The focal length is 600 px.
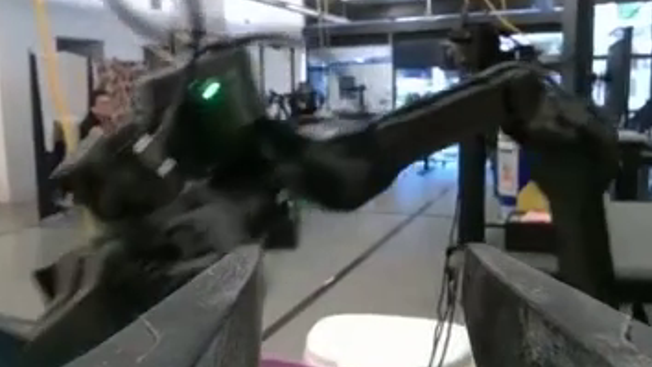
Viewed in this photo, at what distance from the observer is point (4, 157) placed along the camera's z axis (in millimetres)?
5676

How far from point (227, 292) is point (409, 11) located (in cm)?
582.6

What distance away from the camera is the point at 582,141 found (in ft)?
1.652

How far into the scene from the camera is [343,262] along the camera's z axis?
12.978ft

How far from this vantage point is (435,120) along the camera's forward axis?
0.447 m

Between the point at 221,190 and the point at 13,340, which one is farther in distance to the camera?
the point at 221,190

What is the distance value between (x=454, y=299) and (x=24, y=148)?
18.340 feet

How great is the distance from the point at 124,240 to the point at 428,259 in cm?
376.0

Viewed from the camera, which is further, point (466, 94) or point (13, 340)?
point (466, 94)

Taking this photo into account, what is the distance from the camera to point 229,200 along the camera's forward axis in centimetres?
37.1

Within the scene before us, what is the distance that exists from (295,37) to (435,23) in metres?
1.298

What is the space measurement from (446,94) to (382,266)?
3465 mm

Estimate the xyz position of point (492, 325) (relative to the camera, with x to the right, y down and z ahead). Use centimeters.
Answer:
(2.6, 2.2, 9.3)

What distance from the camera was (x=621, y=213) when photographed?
1291 mm

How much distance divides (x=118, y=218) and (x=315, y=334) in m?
1.249

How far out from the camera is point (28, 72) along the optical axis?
5679 mm

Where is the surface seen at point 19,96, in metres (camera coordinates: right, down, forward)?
(-2.963, -0.836, 5.663)

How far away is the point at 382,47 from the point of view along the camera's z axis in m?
5.479

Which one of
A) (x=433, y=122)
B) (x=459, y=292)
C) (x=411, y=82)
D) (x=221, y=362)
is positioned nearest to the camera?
(x=221, y=362)

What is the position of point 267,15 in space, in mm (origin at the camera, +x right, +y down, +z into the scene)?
(-539, -1551, 5492)

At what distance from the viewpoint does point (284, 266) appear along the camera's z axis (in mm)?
3896

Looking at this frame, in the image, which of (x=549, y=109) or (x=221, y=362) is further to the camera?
(x=549, y=109)

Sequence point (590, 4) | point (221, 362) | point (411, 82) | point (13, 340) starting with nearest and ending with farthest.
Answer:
1. point (221, 362)
2. point (13, 340)
3. point (590, 4)
4. point (411, 82)
